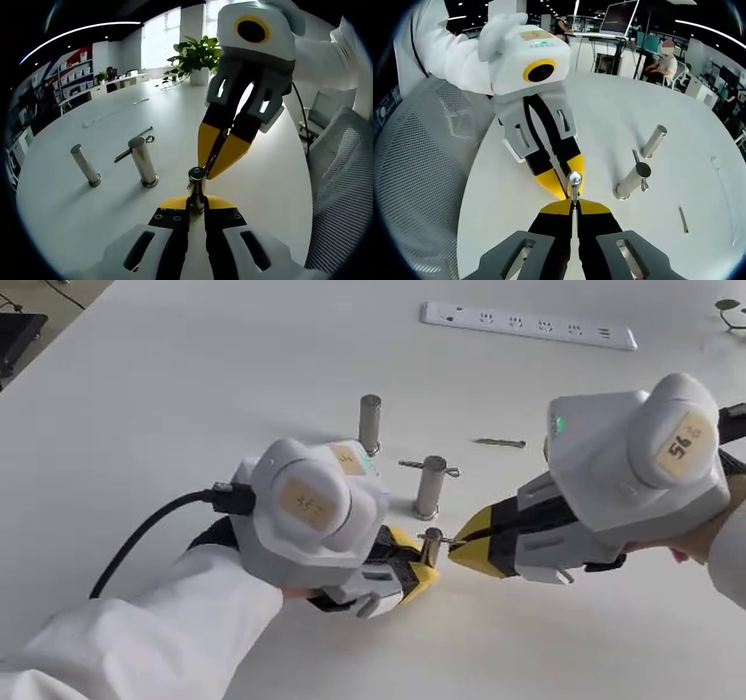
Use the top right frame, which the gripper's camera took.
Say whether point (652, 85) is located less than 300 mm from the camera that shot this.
no
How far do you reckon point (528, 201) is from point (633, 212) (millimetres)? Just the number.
140
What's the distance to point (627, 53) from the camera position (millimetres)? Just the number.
1458
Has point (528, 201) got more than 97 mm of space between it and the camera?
yes
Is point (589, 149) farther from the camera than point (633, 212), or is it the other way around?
point (589, 149)
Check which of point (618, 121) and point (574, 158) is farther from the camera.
point (618, 121)
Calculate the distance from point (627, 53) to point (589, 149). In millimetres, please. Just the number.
2022
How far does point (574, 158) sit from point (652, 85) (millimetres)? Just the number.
574
